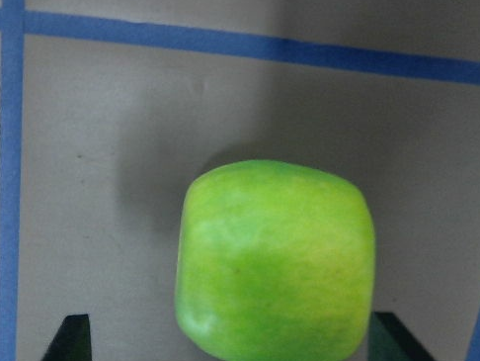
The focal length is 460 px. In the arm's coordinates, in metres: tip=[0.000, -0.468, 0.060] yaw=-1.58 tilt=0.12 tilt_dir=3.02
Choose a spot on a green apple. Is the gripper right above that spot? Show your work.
Green apple: at (276, 272)
Going straight down, the gripper lands at: (231, 319)
Offset right in the picture: about 0.014 m
Offset up in the picture: about 0.023 m
Picture right, in the arm's axes = (cos(yaw), sin(yaw)) = (cos(-1.58), sin(-1.58)) = (-0.009, -1.000)
Picture up, in the arm's axes = (-sin(yaw), cos(yaw)) = (1.000, -0.009)
Move = offset right * picture right + offset up * picture up = 0.014 * (-0.009, -1.000) + 0.023 * (1.000, -0.009) = (0.023, -0.014) m
New position = tip + move = (0.000, -0.468) + (0.023, -0.014) = (0.023, -0.482) m
Distance to move = sqrt(0.023^2 + (-0.014)^2) = 0.027 m
Lined up (within 0.02 m)? 0.027 >= 0.02, so no
